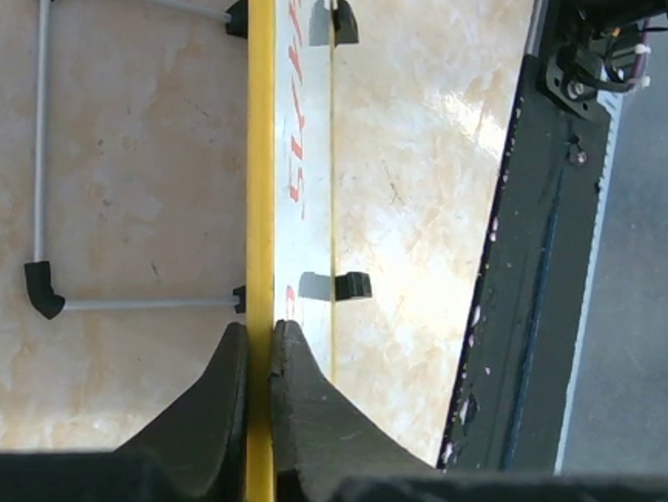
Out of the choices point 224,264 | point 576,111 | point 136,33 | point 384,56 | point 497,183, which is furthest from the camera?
point 576,111

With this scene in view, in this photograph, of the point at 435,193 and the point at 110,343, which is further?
the point at 435,193

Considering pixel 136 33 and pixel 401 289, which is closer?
pixel 136 33

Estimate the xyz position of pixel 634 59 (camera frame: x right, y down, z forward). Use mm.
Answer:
(257, -165, 601)

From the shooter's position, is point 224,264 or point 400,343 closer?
point 224,264

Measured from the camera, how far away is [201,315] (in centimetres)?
33.3

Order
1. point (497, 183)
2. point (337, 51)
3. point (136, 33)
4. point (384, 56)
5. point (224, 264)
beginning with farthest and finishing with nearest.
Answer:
point (497, 183)
point (384, 56)
point (337, 51)
point (224, 264)
point (136, 33)

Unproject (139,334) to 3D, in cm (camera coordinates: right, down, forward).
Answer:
(-9.3, 4.0, 31.0)

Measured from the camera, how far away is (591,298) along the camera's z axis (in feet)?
1.848

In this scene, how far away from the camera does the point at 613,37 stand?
0.579 meters

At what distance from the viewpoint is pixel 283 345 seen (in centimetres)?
12.5

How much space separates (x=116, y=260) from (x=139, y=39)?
0.109 m

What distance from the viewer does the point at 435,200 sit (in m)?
0.452

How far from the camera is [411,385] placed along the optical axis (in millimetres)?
429

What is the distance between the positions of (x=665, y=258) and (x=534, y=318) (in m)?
0.209

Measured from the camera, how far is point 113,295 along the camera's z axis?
0.302 meters

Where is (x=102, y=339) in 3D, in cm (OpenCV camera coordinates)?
(-10.7, 4.1, 29.7)

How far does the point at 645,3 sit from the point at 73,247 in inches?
17.83

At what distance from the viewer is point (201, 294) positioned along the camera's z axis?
0.333m

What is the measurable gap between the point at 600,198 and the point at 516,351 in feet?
0.555

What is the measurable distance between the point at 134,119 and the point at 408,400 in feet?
0.789

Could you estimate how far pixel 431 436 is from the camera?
0.439 m

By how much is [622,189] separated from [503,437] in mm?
256
